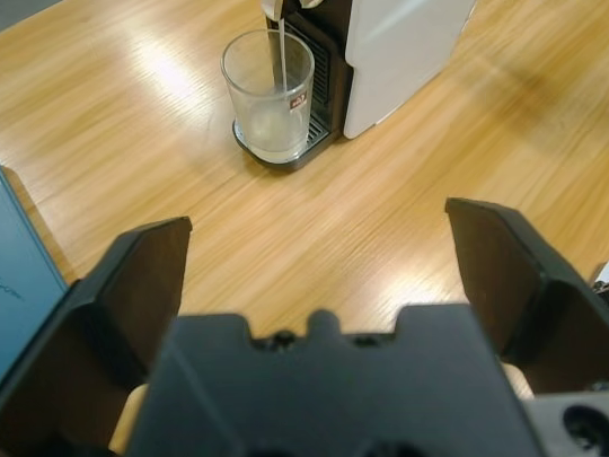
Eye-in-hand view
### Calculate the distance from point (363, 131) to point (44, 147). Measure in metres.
0.337 metres

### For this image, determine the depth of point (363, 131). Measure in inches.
14.9 inches

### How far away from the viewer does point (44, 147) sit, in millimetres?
355 millimetres

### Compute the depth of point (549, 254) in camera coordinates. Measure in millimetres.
76 millimetres

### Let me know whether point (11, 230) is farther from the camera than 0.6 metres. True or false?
false

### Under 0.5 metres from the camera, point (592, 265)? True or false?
true

